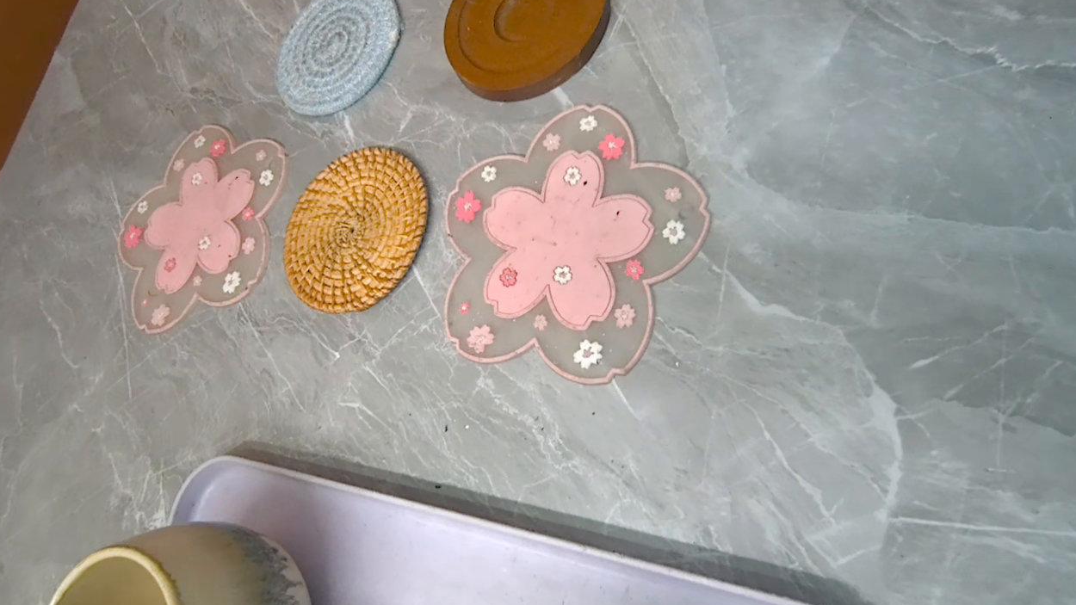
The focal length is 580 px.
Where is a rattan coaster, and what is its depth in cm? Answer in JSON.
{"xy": [361, 210], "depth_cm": 37.2}
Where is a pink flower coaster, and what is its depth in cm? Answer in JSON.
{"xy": [574, 224], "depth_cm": 32.4}
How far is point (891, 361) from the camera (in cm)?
25.6
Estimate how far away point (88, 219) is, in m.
0.47
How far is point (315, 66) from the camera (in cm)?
42.2
